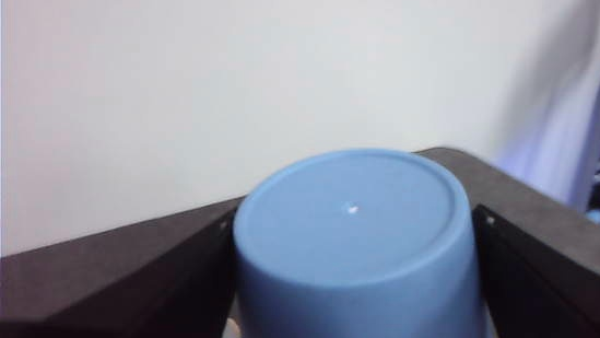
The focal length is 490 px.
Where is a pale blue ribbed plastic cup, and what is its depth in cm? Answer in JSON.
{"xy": [357, 267], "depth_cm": 9.9}
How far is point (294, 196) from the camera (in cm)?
12.1
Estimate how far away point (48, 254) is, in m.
0.58
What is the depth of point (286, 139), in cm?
73.1
